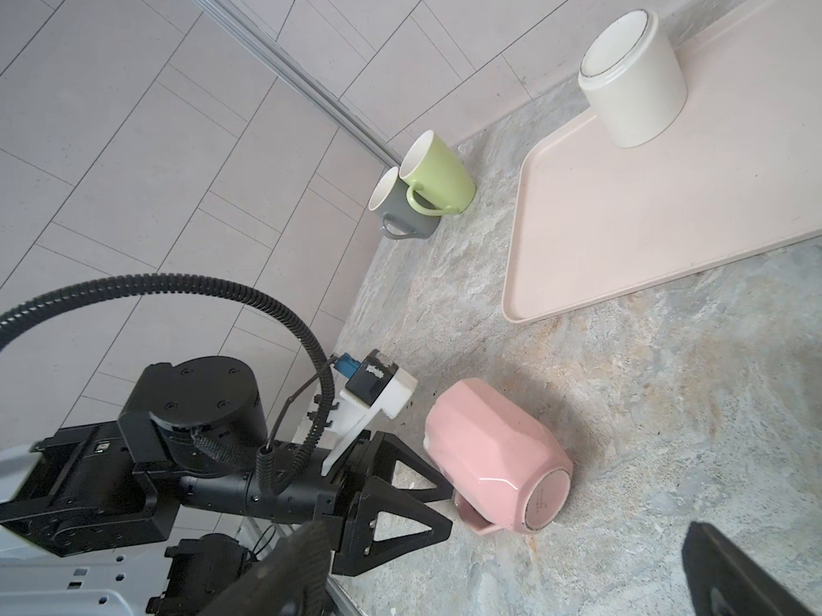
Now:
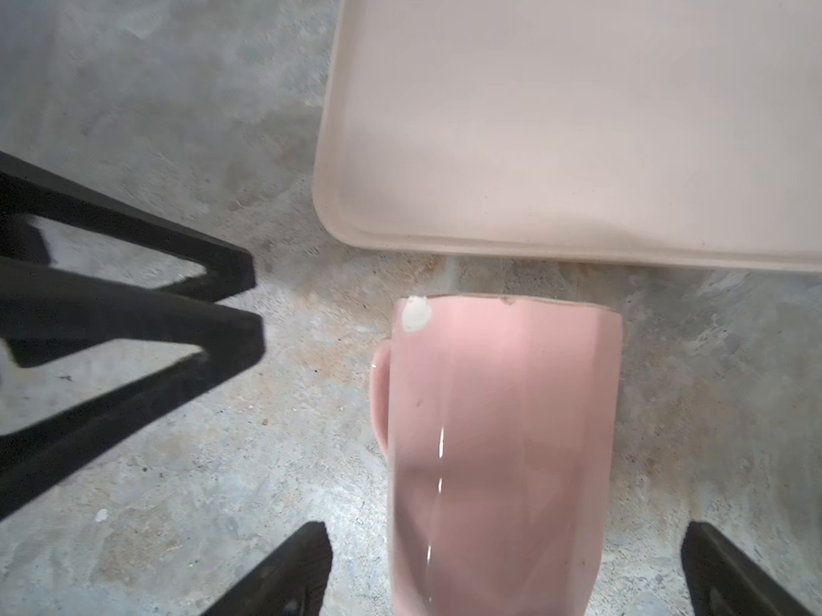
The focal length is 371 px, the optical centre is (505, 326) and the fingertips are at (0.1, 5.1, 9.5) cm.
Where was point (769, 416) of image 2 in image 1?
[753, 340]
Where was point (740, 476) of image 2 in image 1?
[741, 380]
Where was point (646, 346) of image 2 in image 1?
[670, 325]
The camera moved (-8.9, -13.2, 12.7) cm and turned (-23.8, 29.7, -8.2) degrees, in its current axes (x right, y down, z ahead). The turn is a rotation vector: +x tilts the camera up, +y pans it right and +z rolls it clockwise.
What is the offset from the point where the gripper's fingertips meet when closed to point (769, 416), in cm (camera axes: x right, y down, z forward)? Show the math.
In image 1: (753, 340)
Lens distortion: small
With the camera's turn undone = (753, 340) rotated by (23.8, -29.7, 8.2) degrees = (543, 207)
Disparity in x = 543 - 769 = -226 px
Pixels from centre = 543 - 505 = 38 px
Depth = (focal length * move right - pixels from centre * move ahead) / disparity = (371 * (-8.9) - 38 * 12.7) / (-226) = (-3301.9 - 482.6) / (-226) = -3784.5 / (-226) = 16.7 cm
Right of the camera ~ 11.9 cm
Down from the camera ~ 3.8 cm
From the fingertips = (right, down, depth) - fingertips = (11.9, 3.8, 16.7) - (0.1, 5.1, 9.5) = (11.8, -1.3, 7.2) cm
Between the fingers? no
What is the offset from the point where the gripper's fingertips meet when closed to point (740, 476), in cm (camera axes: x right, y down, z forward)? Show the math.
In image 1: (741, 380)
Lens distortion: small
With the camera's turn undone = (741, 380) rotated by (23.8, -29.7, 8.2) degrees = (525, 240)
Disparity in y = 240 - 476 = -236 px
Pixels from centre = 240 - 326 = -86 px
Depth = (focal length * move down - pixels from centre * move ahead) / disparity = (371 * (-13.2) - (-86) * 12.7) / (-236) = (-4897.2 - (-1092.2)) / (-236) = -3805 / (-236) = 16.1 cm
Right of the camera ~ 10.2 cm
Down from the camera ~ 6.1 cm
From the fingertips = (right, down, depth) - fingertips = (10.2, 6.1, 16.1) - (0.1, 5.1, 9.5) = (10.1, 1.0, 6.6) cm
Between the fingers? no
